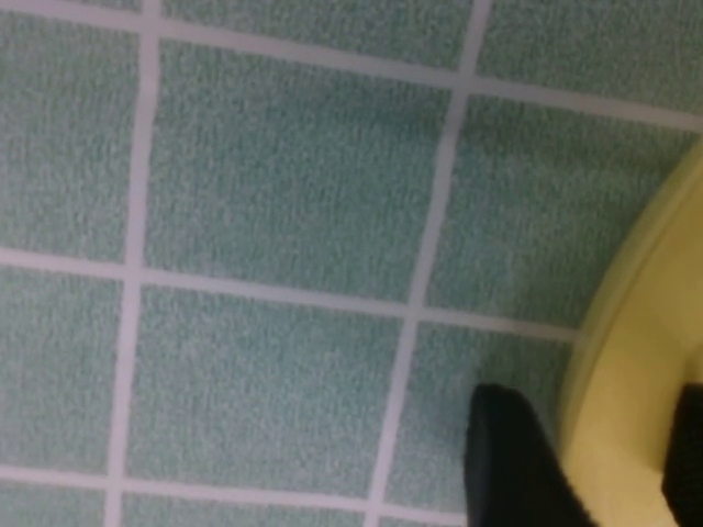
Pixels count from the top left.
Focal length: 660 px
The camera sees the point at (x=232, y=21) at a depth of 0.09 metres.
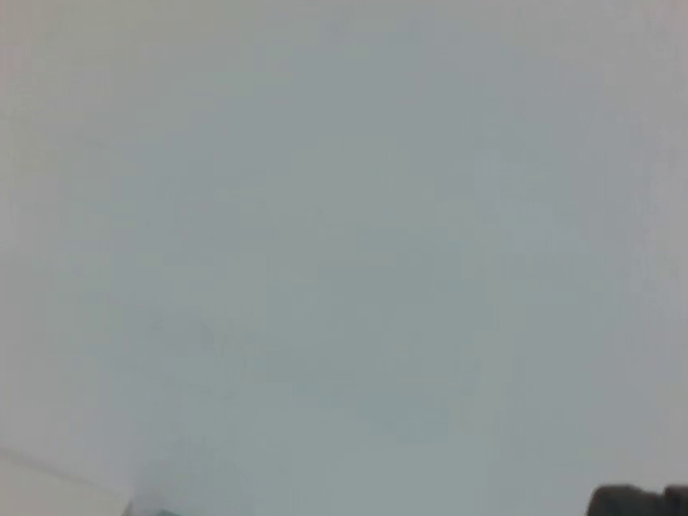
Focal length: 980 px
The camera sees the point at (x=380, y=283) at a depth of 0.69 metres.
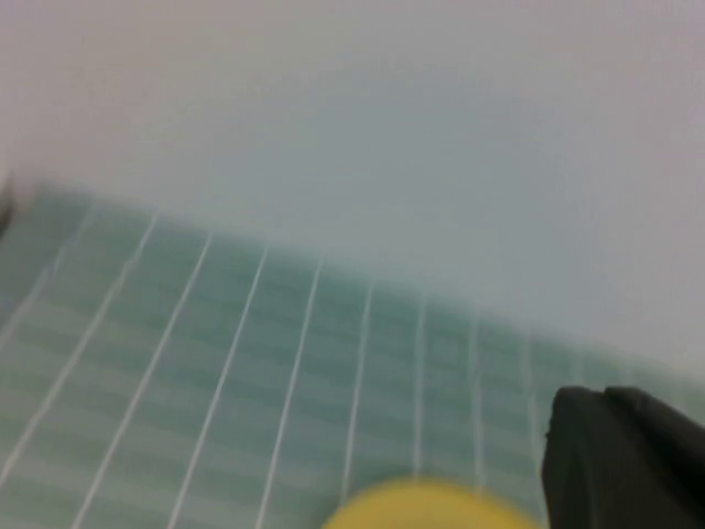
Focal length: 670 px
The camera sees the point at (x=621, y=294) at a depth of 0.55 metres.
